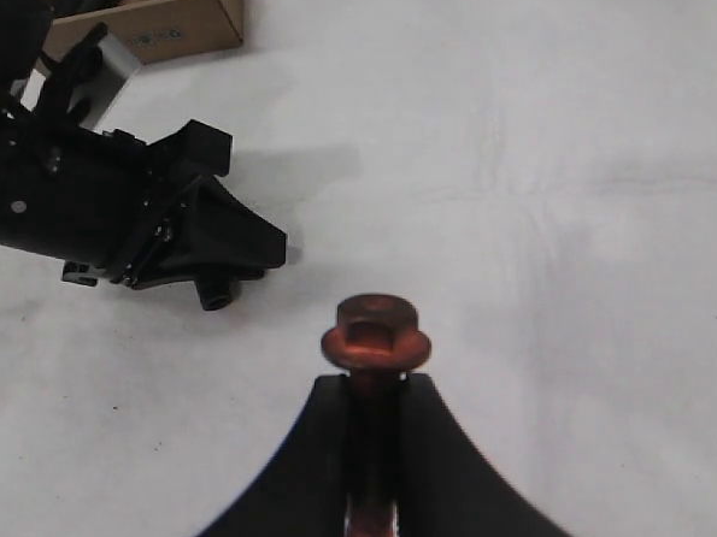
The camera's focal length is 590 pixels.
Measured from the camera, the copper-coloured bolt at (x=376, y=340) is 10.1cm away.
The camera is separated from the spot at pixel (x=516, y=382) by 31.0cm.
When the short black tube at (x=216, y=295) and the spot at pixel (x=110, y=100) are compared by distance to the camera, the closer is the spot at pixel (x=110, y=100).
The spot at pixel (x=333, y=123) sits 37.6cm from the camera.
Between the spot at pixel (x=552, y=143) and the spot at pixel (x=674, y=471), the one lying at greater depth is the spot at pixel (x=552, y=143).
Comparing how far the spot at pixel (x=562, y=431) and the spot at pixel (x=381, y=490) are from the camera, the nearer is the spot at pixel (x=381, y=490).
